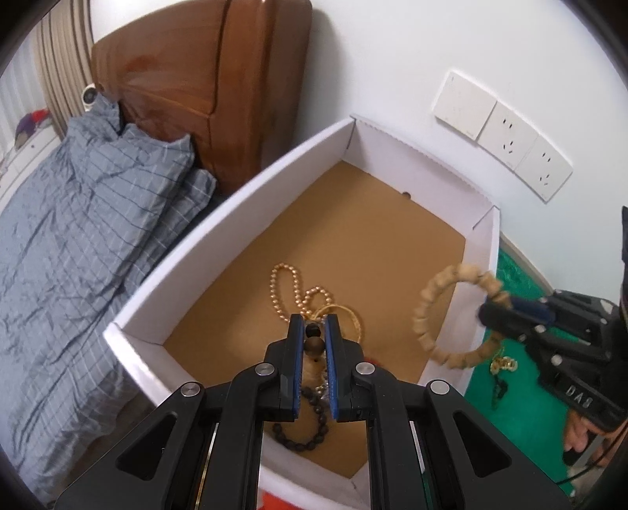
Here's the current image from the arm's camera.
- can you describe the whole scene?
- an open box with a few strings of beads in it sits beside a bed with grey-blue bedding and a brown headboard. a black gripper reaches in from the bottom, and a second one on the right holds a loop of light wooden-looking beads over a green surface. there are white sockets on the wall behind.
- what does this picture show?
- a robot gripper is reaching over an open box with beaded jewellery in it, next to a bed, while another gripper holds a beaded loop on the right.
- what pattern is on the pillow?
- it has a grid of thin pale lines.
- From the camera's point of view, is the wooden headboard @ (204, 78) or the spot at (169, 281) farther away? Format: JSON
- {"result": "wooden headboard @ (204, 78)"}
